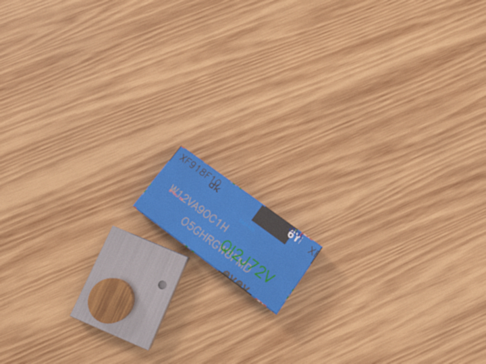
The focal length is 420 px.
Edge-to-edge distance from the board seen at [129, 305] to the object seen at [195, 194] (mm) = 5
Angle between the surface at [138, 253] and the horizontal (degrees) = 0
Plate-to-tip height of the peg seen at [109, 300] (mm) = 7
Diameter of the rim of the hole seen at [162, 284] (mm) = 6
